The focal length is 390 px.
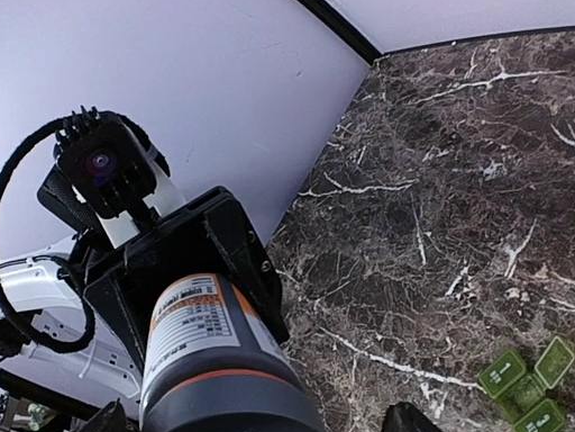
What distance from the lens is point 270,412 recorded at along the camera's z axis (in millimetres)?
76

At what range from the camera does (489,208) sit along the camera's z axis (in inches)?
15.83

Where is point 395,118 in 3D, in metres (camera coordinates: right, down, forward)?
(0.186, -0.165, 0.627)

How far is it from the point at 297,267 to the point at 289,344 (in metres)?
0.136

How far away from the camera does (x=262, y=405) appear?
0.078 metres

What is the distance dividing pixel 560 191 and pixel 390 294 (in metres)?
0.235

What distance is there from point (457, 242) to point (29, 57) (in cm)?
73.3

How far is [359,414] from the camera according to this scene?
393mm

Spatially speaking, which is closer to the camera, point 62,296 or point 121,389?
point 62,296

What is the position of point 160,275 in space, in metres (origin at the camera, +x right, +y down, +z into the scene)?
(-0.069, 0.032, 0.200)

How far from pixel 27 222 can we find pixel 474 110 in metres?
0.758

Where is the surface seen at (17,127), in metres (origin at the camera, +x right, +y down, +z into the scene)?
(-0.475, -0.163, 0.554)

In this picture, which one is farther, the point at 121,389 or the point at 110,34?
the point at 110,34

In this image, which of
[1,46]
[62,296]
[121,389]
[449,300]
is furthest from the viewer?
[1,46]

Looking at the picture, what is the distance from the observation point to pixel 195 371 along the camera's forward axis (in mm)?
90

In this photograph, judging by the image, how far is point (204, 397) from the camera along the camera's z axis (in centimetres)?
7.9

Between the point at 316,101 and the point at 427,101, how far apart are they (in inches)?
11.20

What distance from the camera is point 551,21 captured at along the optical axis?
42.7 centimetres

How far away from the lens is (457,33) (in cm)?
58.8

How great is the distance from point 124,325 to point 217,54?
0.646m

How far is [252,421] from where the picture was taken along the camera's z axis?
0.247ft

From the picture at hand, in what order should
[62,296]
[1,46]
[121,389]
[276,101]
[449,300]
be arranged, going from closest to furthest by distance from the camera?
[62,296]
[449,300]
[121,389]
[1,46]
[276,101]

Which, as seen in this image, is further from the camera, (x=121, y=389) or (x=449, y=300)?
(x=121, y=389)
